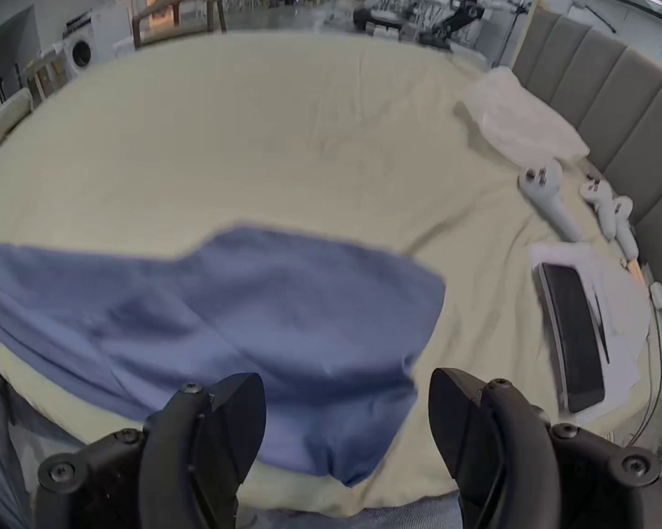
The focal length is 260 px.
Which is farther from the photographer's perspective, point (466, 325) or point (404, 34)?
point (404, 34)

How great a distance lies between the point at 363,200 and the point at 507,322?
0.187 m

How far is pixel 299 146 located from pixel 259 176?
0.072 meters

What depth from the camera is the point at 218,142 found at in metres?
0.302

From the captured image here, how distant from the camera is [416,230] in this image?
0.250 metres

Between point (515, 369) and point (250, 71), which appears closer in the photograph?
point (515, 369)

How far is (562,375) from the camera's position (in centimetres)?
16.9

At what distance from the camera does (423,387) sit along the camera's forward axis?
0.567ft

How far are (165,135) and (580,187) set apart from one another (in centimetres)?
73.6

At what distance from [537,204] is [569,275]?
4.76 inches

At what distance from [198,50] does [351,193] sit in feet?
2.539

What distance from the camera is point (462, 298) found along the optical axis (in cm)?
21.4

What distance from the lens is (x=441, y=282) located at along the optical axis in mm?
218

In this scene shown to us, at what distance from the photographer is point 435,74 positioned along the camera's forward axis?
524 mm

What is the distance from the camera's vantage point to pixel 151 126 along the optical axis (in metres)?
0.322

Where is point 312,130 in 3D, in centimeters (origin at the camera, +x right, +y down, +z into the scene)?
(-2.8, -17.8, 32.4)

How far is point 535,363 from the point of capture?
181 millimetres

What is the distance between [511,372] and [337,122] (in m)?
0.367

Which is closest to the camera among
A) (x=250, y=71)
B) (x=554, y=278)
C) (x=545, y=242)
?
(x=554, y=278)

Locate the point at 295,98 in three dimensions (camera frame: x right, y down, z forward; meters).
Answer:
(-0.064, -0.271, 0.374)

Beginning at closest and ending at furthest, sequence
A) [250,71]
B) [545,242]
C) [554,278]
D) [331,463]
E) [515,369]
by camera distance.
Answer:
1. [331,463]
2. [515,369]
3. [554,278]
4. [545,242]
5. [250,71]

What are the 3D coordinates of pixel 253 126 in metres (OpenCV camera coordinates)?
(-0.110, -0.188, 0.323)

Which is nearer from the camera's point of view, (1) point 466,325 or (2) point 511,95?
(1) point 466,325
